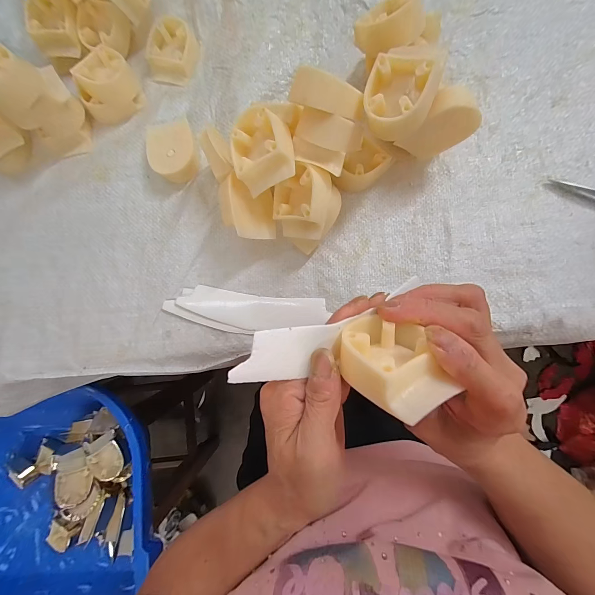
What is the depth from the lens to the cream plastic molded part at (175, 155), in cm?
30.4
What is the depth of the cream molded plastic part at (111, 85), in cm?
30.6
